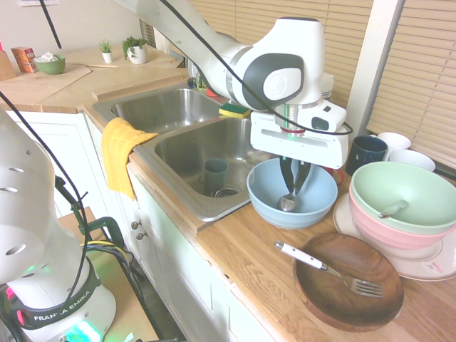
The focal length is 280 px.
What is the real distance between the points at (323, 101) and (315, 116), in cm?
5.6
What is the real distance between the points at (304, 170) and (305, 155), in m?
0.04
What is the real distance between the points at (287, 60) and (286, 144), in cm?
18.8
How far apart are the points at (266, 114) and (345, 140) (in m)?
0.16
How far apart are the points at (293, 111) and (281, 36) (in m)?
0.12
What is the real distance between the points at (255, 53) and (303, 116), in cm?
14.2
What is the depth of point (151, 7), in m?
0.32
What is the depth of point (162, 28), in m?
0.40
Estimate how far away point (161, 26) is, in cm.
40.0
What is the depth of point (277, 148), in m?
0.58
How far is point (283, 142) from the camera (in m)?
0.56
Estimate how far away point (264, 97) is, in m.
0.41
